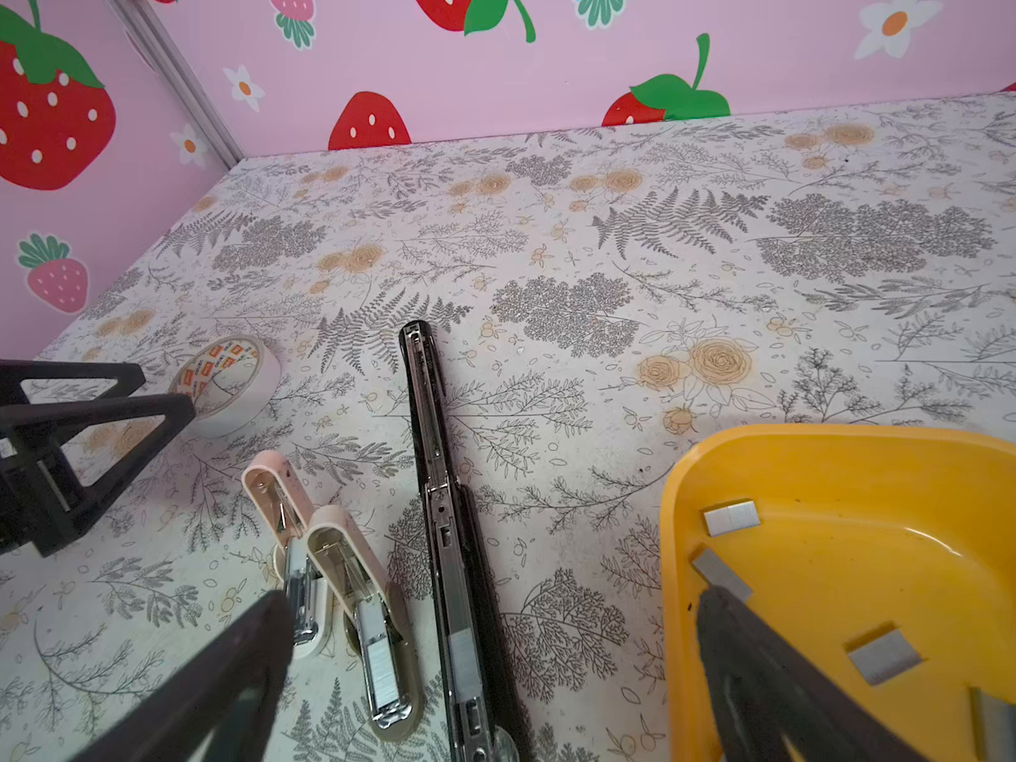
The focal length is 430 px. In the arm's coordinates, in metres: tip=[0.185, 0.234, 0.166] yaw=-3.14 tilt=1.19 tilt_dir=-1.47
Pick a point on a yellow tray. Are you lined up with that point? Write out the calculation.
Yellow tray: at (933, 530)
Where the gripper would land if it went straight down: (566, 694)
Gap right in the image: about 0.186 m
Gap up in the image: about 0.056 m
Image right, in the arm's axes = (cos(yaw), sin(yaw)) = (cos(-3.14), sin(-3.14)) = (-1.000, -0.002)
Image up, in the arm's axes = (-sin(yaw), cos(yaw)) = (0.002, -1.000)
Move = gap right * image right + gap up * image up = 0.186 * (-1.000, -0.002) + 0.056 * (0.002, -1.000) = (-0.186, -0.056) m
New position = tip + move = (0.185, 0.234) + (-0.186, -0.056) = (-0.001, 0.178) m
Distance to move = sqrt((-0.186)^2 + (-0.056)^2) = 0.194 m
Lined up (within 0.02 m)? 0.194 >= 0.02, so no
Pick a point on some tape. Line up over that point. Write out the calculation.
Tape: at (227, 379)
Where the gripper would land if it went straight down: (566, 694)
Gap right in the image: about -0.296 m
Gap up in the image: about 0.237 m
Image right, in the arm's axes = (cos(yaw), sin(yaw)) = (cos(-3.14), sin(-3.14)) = (-1.000, -0.002)
Image up, in the arm's axes = (-sin(yaw), cos(yaw)) = (0.002, -1.000)
Move = gap right * image right + gap up * image up = -0.296 * (-1.000, -0.002) + 0.237 * (0.002, -1.000) = (0.296, -0.236) m
New position = tip + move = (0.185, 0.234) + (0.296, -0.236) = (0.481, -0.002) m
Distance to move = sqrt(0.296^2 + (-0.236)^2) = 0.379 m
Lined up before the move (within 0.02 m)? 0.379 >= 0.02, so no
